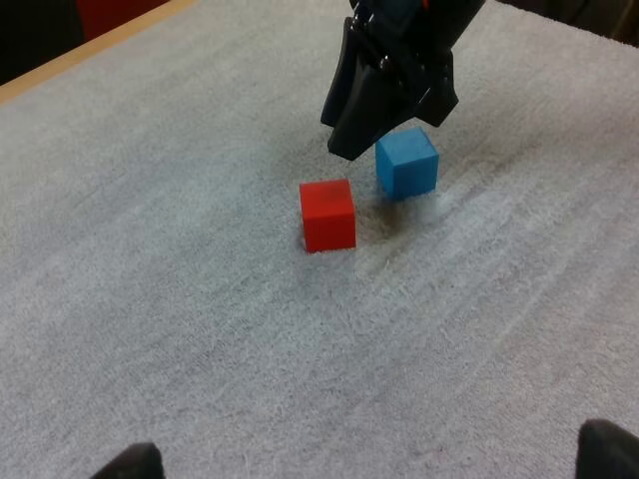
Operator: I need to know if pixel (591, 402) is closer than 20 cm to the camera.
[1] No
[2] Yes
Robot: 1
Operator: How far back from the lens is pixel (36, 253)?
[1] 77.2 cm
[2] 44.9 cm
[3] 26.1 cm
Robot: 2
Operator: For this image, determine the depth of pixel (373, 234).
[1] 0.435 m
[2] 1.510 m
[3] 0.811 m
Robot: 1
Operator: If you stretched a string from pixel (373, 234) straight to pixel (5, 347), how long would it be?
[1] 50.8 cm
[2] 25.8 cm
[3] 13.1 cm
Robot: 2
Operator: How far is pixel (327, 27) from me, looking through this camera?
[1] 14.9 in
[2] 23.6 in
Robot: 2
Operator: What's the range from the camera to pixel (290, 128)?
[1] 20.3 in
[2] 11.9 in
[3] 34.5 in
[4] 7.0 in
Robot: 1
